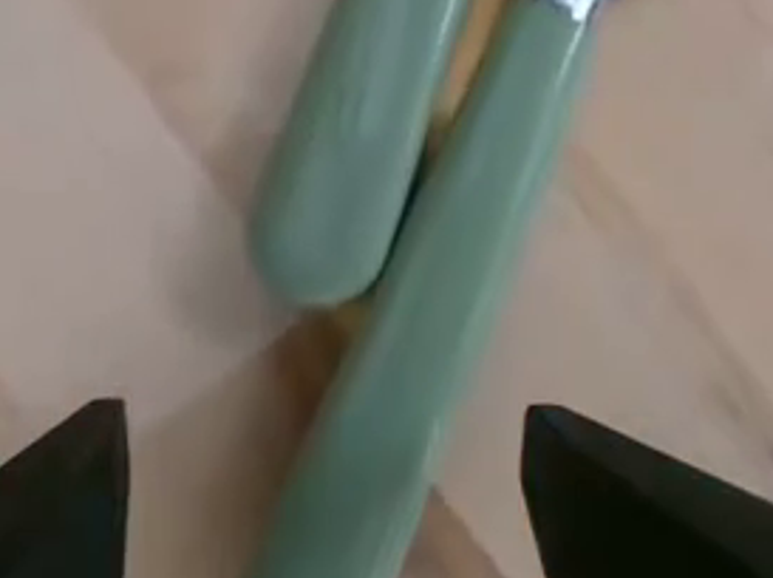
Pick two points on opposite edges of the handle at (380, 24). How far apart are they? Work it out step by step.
Actual size ≈ 1.7 cm
Opposite edges: (333, 9), (451, 48)
Size in the image = √((451 − 333)² + (48 − 9)²) = 124 px
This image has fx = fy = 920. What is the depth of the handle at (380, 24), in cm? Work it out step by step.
Depth = focal length × actual size ÷ size in the image = 920 × 1.7 ÷ 124 = 12.6 cm
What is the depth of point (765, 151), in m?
0.125
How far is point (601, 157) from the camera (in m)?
0.128
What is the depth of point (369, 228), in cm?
13.1
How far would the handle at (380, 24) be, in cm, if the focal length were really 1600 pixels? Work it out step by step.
Depth = focal length × actual size ÷ size in the image = 1600 × 1.7 ÷ 124 = 21.9 cm
